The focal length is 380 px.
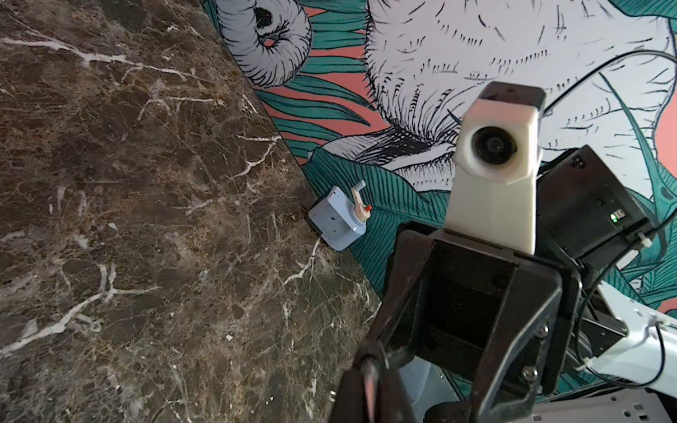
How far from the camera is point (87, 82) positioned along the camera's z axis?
0.420m

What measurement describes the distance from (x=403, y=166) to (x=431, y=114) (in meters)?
0.106

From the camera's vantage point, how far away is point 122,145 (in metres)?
0.423

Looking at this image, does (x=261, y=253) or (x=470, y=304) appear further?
(x=261, y=253)

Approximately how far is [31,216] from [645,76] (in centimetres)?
76.7

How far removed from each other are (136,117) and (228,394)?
304 millimetres

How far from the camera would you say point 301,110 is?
74.6 cm

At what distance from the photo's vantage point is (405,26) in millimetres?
628

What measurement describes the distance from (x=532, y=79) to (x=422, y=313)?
1.731 ft

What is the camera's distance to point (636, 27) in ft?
1.661

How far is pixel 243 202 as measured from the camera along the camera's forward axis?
0.539 m

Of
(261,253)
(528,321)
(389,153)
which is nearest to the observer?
(528,321)

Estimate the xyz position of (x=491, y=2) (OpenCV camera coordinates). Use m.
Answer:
(0.251, -0.318, 0.568)

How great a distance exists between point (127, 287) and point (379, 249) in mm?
494

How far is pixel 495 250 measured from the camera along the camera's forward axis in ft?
0.660

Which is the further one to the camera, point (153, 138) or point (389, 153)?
point (389, 153)

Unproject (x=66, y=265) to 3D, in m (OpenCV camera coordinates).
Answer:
(-0.222, 0.039, 0.336)

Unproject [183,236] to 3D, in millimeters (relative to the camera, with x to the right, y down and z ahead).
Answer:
(-169, 24, 438)

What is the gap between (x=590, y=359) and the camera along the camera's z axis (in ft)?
0.933

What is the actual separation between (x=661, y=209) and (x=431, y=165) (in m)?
0.378

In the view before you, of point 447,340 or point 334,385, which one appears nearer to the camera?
point 447,340

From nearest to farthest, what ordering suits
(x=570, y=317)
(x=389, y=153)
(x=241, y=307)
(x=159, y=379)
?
1. (x=570, y=317)
2. (x=159, y=379)
3. (x=241, y=307)
4. (x=389, y=153)

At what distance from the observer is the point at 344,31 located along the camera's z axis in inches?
26.29
